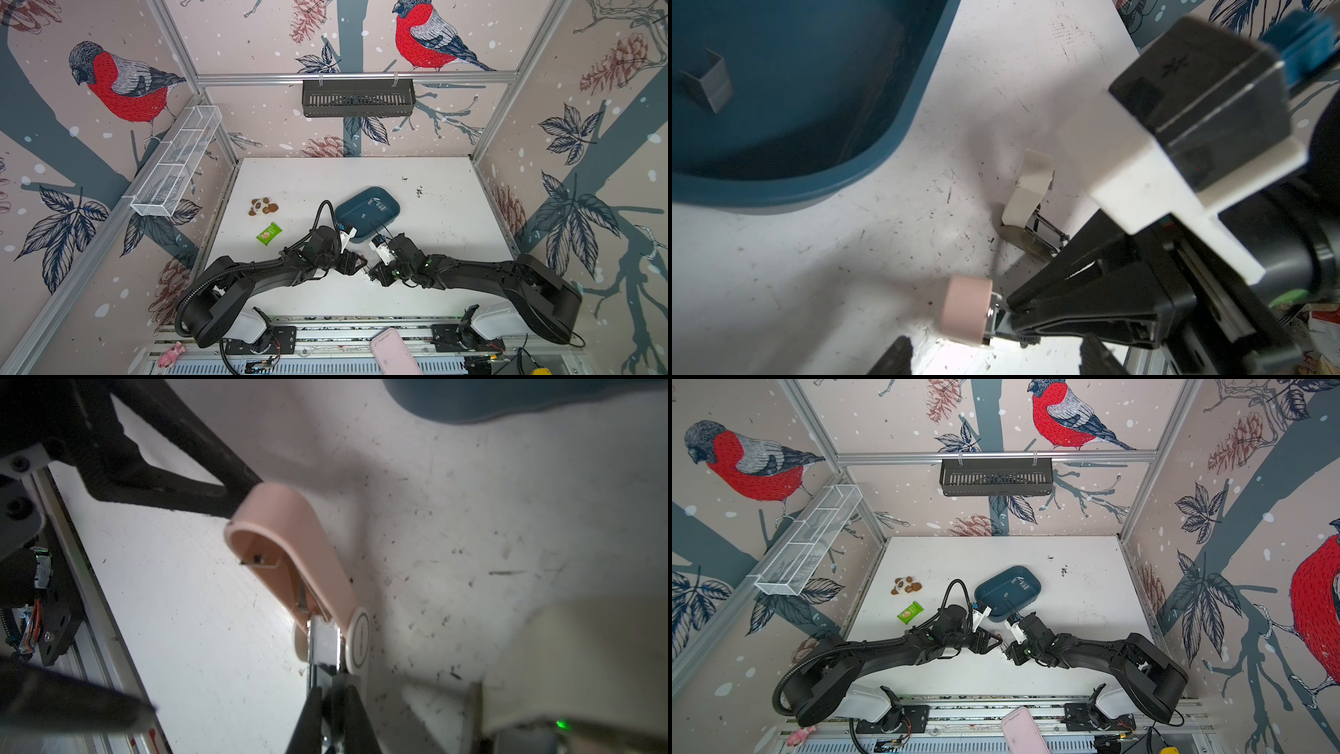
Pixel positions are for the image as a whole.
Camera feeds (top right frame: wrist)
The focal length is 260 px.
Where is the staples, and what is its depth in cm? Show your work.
Location: (708, 80)
Opposite edges: (692, 98), (726, 67)
Span in the image = √((726 - 692)² + (98 - 67)²) = 46 px
Real span ≈ 1.9 cm
Depth = focal length · real span / span in the image = 260 · 1.9 / 46 = 10.7 cm
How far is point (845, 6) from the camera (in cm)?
16.0
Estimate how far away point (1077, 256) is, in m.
0.136
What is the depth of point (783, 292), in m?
0.113
